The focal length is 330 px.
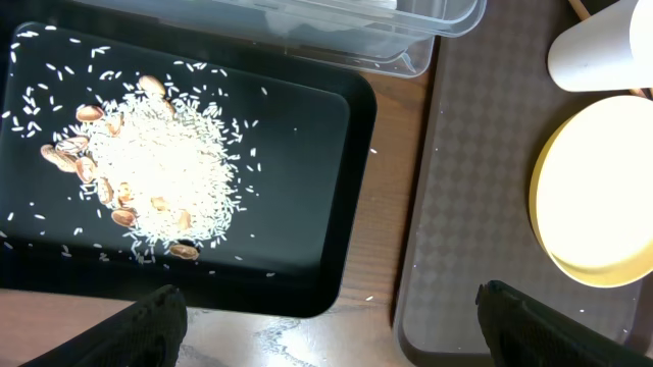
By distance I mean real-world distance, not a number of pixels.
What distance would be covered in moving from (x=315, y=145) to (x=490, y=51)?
0.592 ft

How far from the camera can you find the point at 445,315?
315mm

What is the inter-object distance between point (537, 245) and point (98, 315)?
39.8 centimetres

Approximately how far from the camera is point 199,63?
25.3 centimetres

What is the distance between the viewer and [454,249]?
12.22 inches

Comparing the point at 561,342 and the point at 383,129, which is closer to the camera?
the point at 561,342

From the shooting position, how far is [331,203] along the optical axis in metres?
0.285

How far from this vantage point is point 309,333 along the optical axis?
0.969 feet

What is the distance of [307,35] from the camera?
246 millimetres

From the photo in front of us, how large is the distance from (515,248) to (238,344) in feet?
0.901

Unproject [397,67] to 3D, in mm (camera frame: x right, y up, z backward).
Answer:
(58, 99, -282)

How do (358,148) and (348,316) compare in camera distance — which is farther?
(348,316)

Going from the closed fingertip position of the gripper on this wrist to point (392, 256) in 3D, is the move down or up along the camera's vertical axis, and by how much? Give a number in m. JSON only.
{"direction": "down", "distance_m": 0.032}

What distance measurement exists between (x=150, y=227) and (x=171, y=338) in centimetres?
19.4

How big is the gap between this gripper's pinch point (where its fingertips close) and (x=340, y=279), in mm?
176

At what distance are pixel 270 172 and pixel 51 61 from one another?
0.175 meters

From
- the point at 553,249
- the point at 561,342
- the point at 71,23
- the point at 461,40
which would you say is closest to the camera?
the point at 561,342

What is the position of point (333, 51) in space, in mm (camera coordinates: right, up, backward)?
(3, 108, -270)

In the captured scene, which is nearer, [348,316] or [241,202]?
[241,202]

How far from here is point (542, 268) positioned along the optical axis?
33.0 cm

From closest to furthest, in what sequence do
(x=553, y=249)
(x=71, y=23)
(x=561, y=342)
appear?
(x=561, y=342)
(x=71, y=23)
(x=553, y=249)

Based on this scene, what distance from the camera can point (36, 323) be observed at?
0.828 ft

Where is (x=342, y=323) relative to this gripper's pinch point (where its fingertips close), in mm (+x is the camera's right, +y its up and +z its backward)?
(13, -93, -205)

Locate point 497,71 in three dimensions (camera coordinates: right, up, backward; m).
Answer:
(0.153, 0.103, -0.300)

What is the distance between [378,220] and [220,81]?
0.574 feet

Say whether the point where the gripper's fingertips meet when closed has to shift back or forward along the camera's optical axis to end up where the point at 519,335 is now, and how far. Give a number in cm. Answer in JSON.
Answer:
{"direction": "back", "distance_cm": 2.5}

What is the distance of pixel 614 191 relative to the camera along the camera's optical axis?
0.333 metres
